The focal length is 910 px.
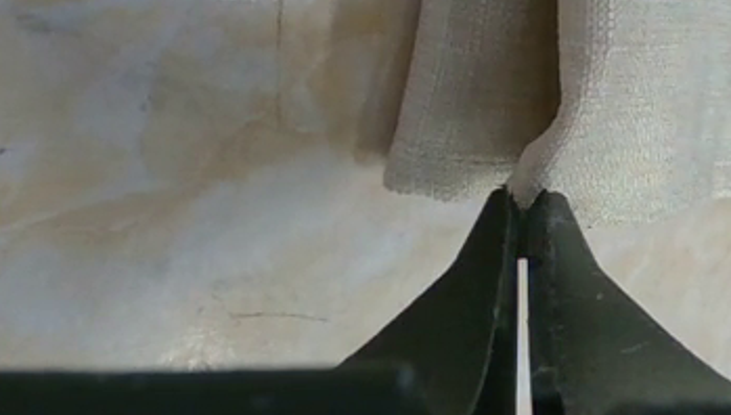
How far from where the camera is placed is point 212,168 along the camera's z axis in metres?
0.15

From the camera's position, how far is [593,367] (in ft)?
0.26

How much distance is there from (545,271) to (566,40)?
62 mm

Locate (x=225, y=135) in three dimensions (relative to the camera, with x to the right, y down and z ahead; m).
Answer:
(-0.021, -0.011, 0.146)

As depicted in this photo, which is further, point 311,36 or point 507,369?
point 311,36

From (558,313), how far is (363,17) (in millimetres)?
72

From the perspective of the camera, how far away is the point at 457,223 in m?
0.18

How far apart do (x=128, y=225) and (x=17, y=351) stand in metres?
0.02

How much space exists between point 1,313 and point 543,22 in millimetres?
99

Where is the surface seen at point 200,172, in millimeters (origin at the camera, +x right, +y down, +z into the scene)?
(-25, -6, 146)

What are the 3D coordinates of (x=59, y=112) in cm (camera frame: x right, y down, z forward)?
(-4.1, -1.3, 13.1)

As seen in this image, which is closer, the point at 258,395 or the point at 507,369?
the point at 258,395

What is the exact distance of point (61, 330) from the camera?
0.15 m

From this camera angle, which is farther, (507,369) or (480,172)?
(480,172)

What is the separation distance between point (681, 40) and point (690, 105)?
0.049 feet

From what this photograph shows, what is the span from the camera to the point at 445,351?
85mm

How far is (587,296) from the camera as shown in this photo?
0.321 feet

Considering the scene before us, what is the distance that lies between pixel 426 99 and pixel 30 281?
0.07m

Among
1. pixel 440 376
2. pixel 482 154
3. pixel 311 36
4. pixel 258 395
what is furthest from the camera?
pixel 482 154

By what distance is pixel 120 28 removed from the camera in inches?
5.07

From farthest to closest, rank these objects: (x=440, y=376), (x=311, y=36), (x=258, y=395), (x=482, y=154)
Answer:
(x=482, y=154) → (x=311, y=36) → (x=440, y=376) → (x=258, y=395)

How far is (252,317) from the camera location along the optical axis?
0.548 feet

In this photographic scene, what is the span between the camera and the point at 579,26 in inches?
6.01
